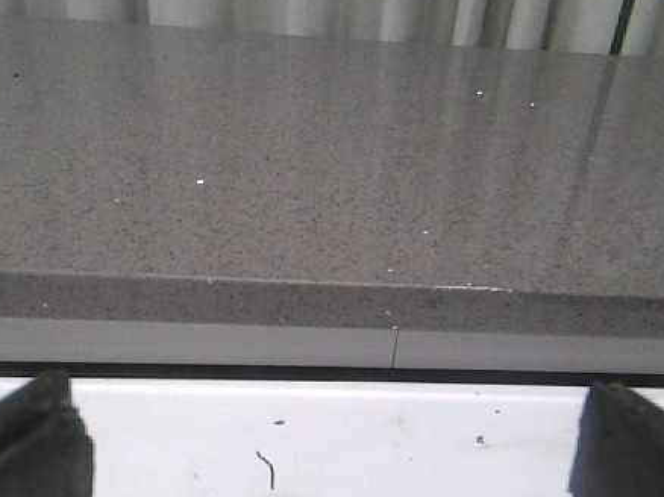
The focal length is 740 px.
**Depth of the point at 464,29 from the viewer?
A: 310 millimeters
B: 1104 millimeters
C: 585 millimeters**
B

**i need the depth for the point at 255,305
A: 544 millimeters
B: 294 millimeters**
A

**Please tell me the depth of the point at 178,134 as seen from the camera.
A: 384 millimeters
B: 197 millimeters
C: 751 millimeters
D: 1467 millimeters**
C

